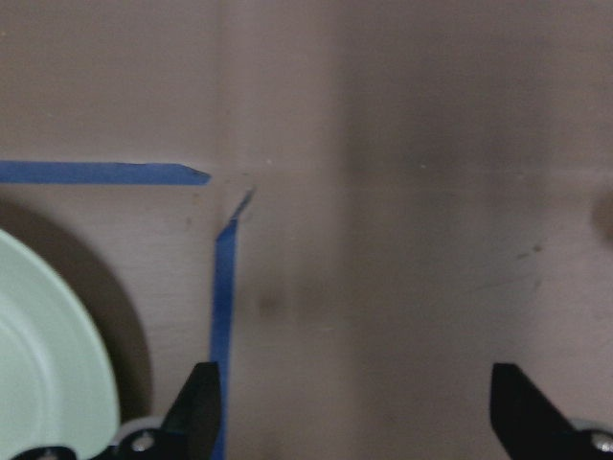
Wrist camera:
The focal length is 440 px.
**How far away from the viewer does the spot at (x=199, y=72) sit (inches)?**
About 8 inches.

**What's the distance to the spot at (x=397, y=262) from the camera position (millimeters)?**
About 223 millimeters.

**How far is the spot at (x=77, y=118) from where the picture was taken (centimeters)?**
About 20 centimeters.

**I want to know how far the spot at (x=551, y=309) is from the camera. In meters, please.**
About 0.24 meters.

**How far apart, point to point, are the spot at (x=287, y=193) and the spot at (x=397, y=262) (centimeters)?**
About 6 centimeters.

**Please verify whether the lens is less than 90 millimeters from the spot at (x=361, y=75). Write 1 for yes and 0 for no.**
0

